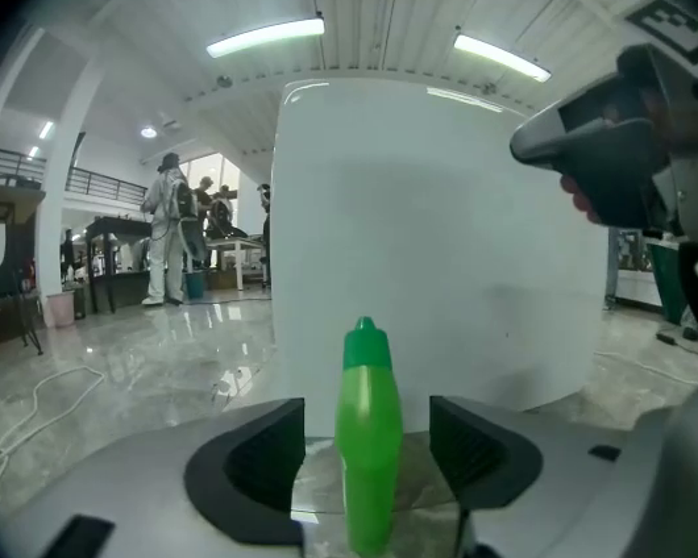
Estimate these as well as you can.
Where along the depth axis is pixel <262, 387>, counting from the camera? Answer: about 441 millimetres
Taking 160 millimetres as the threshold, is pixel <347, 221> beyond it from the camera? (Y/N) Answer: Y
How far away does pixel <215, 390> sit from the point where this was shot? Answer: about 415 millimetres
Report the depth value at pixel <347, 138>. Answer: about 248 millimetres
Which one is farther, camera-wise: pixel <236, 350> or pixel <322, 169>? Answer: pixel <236, 350>
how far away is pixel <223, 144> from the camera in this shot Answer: about 3354 millimetres
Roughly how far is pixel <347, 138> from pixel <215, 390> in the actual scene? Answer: about 596 millimetres
